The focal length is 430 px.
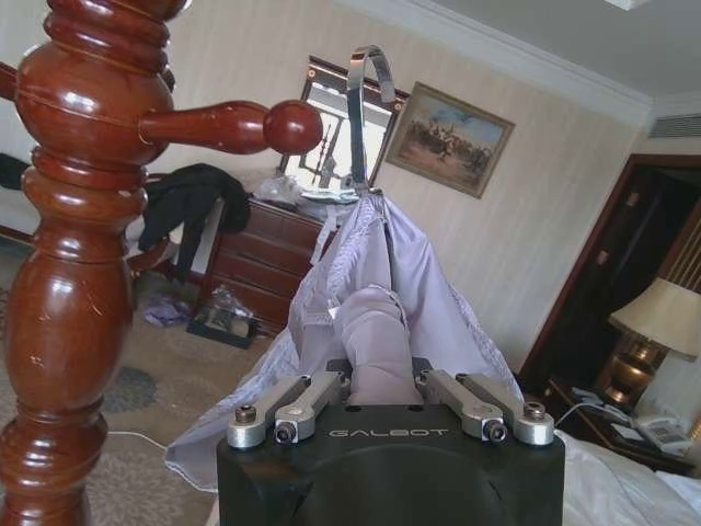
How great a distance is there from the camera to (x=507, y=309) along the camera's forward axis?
3.669 meters

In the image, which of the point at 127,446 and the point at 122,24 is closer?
the point at 122,24

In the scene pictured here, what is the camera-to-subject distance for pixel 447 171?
332.1 centimetres

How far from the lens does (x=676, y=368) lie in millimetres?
2385

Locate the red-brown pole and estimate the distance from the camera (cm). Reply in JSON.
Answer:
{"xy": [83, 275], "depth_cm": 29.3}

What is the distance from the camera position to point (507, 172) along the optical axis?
335.6 cm

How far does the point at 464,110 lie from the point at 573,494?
2631mm

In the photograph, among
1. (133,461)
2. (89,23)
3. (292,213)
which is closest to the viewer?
(89,23)

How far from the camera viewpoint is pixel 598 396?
7.990 feet

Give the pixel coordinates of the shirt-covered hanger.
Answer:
[377,378]

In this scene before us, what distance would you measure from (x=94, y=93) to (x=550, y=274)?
379.9 cm

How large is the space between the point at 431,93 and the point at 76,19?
3218mm

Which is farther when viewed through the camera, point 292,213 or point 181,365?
point 292,213

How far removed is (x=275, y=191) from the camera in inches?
113.50

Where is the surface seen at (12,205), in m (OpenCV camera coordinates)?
(-2.109, -0.389, 2.635)

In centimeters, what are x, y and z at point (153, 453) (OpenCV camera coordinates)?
(-81.8, 75.5, 174.8)

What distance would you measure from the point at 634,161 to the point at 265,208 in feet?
9.060

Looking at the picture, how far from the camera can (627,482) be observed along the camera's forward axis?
1.480 m

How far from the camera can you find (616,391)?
7.907 feet
